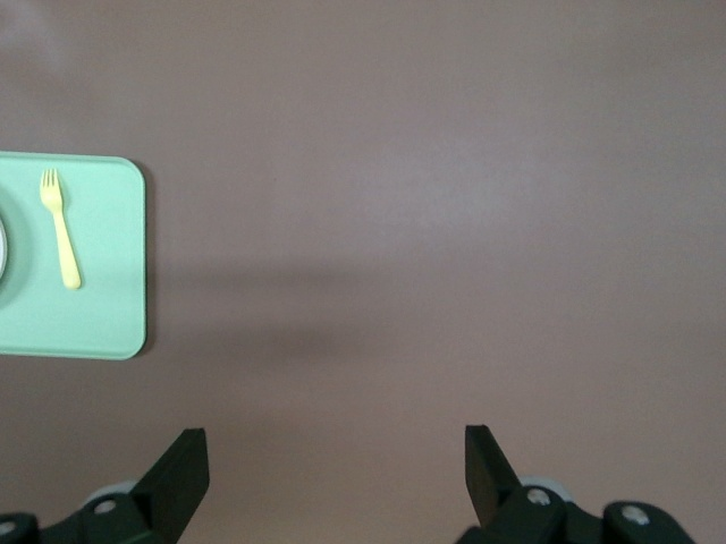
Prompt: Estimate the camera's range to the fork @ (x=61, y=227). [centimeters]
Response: 57.2

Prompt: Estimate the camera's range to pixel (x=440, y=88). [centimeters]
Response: 54.8

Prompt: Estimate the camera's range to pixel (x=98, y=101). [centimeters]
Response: 55.7

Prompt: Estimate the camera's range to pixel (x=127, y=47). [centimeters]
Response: 54.9

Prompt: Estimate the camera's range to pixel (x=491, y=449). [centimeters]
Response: 12.8

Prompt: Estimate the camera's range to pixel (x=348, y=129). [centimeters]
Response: 55.5

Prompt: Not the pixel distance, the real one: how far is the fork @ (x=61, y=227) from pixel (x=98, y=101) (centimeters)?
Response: 17.0

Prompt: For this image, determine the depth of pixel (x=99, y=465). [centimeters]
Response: 61.0

